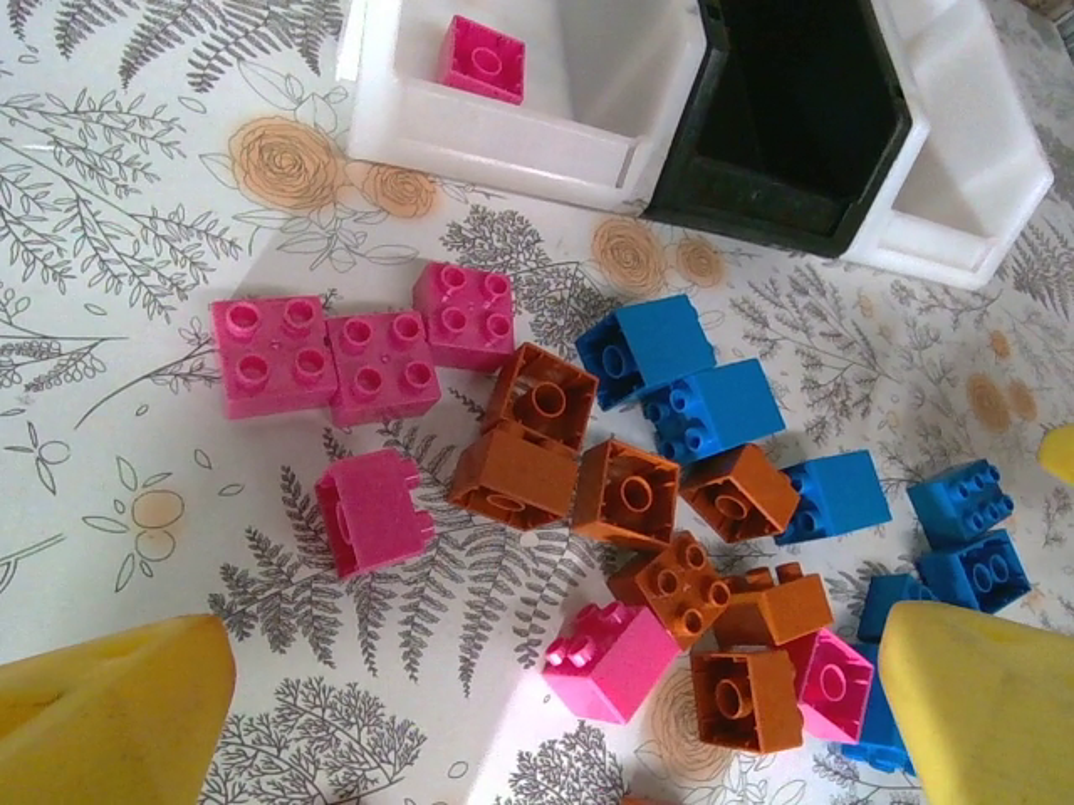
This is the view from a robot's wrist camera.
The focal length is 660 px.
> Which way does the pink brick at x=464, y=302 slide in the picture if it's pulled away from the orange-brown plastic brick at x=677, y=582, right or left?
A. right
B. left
B.
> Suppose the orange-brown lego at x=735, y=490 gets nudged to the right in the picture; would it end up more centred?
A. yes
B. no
B.
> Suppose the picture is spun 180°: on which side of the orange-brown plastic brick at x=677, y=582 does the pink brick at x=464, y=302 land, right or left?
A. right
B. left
A.
